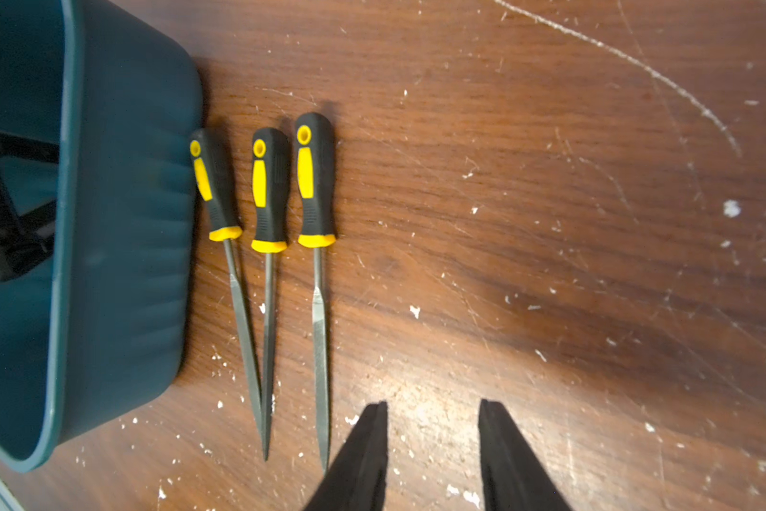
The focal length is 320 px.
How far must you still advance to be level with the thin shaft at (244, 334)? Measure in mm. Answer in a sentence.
The forward distance from the fingertips along the gripper's axis to the thin shaft at (244, 334) is 87mm.

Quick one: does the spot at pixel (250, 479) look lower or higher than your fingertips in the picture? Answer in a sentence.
The spot at pixel (250, 479) is lower in the picture.

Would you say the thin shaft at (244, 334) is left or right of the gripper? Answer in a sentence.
To grasp the thin shaft at (244, 334), the jaws have to slide left.

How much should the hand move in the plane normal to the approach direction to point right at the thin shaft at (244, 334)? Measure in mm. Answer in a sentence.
To center the thin shaft at (244, 334) on the tool axis, the gripper moves 110mm left and 46mm down.

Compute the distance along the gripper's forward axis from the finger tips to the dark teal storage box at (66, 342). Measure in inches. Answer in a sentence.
In the gripper's forward direction, the gap from the tips to the dark teal storage box at (66, 342) measures 2.1in.

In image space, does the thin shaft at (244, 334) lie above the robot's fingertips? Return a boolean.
True.

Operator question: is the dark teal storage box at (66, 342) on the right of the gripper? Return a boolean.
false

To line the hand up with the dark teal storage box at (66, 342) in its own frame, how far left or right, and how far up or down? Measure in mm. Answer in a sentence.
To center the dark teal storage box at (66, 342) on the tool axis, the gripper moves 172mm left and 20mm down.

